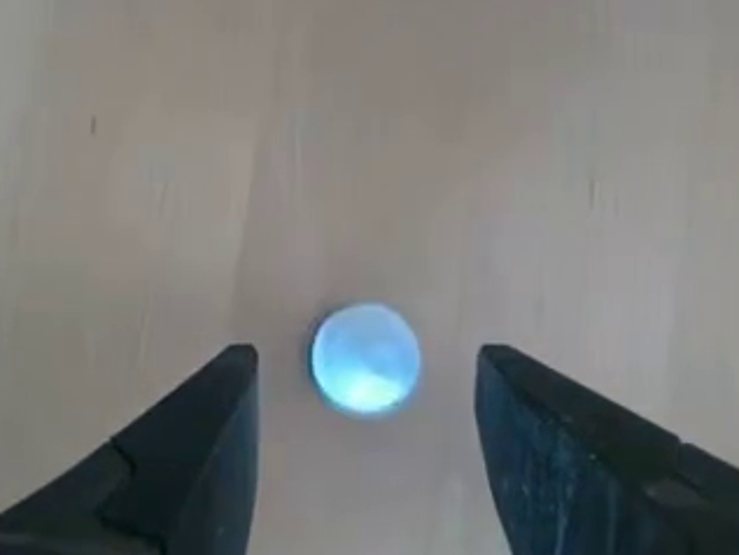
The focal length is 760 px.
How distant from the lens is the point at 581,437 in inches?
3.12

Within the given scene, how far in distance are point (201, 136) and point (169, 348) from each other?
43mm

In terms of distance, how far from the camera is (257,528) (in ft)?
0.479

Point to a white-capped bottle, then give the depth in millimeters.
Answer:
(362, 357), 150 millimeters

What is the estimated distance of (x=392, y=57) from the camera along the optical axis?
156 mm

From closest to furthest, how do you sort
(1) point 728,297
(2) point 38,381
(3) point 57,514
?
(3) point 57,514, (2) point 38,381, (1) point 728,297

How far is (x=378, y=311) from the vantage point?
151mm

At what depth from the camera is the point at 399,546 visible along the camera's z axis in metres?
0.150

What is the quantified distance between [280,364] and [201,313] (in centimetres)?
1.9

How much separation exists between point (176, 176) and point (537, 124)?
7.5 centimetres

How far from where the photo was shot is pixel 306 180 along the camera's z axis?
0.152 meters

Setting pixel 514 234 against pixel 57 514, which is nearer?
pixel 57 514

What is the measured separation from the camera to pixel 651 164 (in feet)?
0.537

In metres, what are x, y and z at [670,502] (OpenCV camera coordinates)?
(0.025, 0.019, 0.067)

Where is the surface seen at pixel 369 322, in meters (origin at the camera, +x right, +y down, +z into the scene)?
(0.000, 0.009, 0.151)

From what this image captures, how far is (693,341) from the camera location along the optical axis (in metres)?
0.163

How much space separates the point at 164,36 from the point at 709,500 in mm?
127

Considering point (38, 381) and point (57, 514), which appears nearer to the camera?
point (57, 514)
